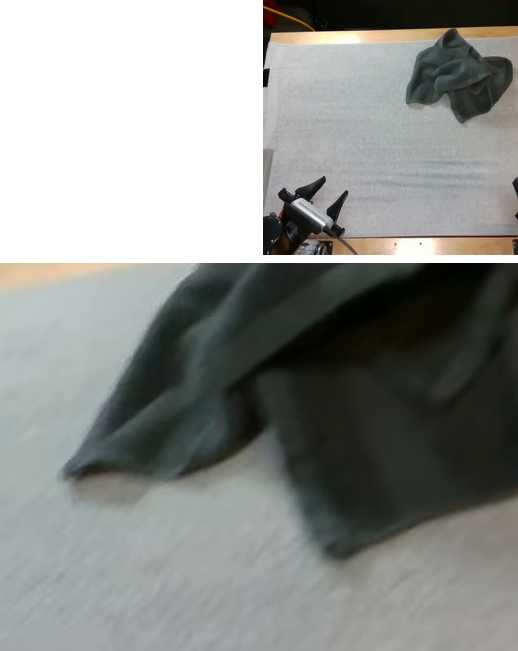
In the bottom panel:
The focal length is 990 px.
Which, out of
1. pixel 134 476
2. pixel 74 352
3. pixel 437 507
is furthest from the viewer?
pixel 74 352

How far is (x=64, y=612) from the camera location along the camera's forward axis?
1.692 ft

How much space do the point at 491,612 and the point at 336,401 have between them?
0.469 ft

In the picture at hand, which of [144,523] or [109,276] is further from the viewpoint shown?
[109,276]

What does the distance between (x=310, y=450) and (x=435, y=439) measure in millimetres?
63

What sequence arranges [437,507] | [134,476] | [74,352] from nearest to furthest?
[437,507]
[134,476]
[74,352]

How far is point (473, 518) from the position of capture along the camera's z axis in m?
0.481

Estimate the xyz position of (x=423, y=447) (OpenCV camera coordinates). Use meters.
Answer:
(0.083, -0.005, 0.512)

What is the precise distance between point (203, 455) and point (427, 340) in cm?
13.7

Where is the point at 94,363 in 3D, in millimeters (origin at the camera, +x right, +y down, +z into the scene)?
(-117, -67, 701)

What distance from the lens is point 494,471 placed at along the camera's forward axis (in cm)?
48.9

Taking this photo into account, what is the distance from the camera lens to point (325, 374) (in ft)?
1.726

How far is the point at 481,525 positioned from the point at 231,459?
154 mm

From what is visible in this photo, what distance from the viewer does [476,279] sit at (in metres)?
0.512

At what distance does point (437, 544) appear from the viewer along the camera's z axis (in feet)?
1.560

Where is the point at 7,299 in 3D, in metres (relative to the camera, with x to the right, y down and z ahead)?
(-0.209, -0.131, 0.818)

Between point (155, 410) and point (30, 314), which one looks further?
point (30, 314)

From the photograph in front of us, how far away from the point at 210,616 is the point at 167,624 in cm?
2.2

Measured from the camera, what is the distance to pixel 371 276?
48.2cm

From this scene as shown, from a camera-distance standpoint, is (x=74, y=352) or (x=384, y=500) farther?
(x=74, y=352)

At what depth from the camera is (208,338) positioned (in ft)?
1.743

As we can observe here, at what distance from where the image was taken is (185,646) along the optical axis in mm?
472

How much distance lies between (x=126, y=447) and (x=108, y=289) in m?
0.226
